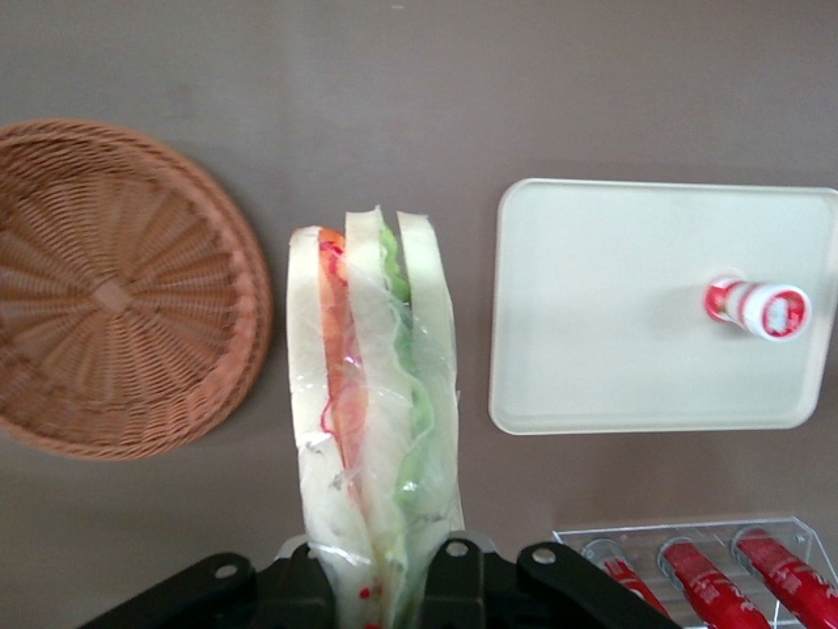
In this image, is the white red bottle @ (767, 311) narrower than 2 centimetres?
No
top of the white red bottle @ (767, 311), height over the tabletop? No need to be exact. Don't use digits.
Nine centimetres
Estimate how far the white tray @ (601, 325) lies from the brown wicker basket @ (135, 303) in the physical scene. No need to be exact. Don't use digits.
Forty-six centimetres
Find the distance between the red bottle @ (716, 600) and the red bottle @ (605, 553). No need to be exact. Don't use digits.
Eleven centimetres
